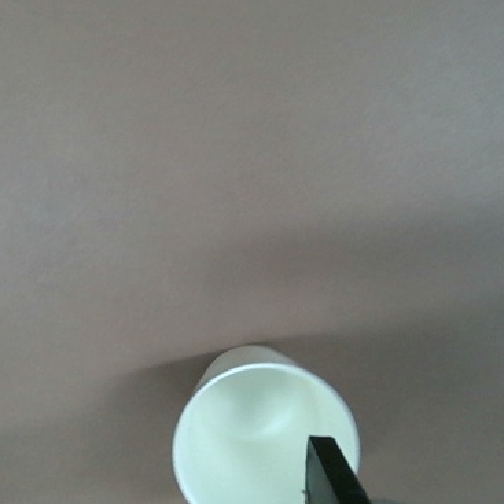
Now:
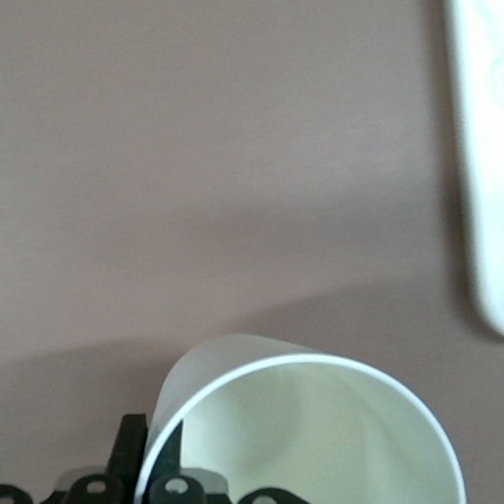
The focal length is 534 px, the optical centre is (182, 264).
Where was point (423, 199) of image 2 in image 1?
out of view
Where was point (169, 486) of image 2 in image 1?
on the gripper
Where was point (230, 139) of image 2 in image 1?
out of view
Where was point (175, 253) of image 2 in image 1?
[469, 58]
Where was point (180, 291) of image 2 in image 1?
[473, 92]
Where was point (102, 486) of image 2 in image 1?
on the gripper
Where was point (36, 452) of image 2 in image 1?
[351, 232]
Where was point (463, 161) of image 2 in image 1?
out of view
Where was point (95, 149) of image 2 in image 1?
out of view
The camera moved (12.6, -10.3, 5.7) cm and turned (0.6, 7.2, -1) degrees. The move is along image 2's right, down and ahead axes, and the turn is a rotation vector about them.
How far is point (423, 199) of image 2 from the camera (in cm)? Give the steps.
Match in image 1: out of view, so can't triangulate
Depth by eye: about 26.7 cm
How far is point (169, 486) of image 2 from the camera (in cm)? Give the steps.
Match in image 1: it moves with the camera, so can't triangulate
Depth by eye: about 11.9 cm
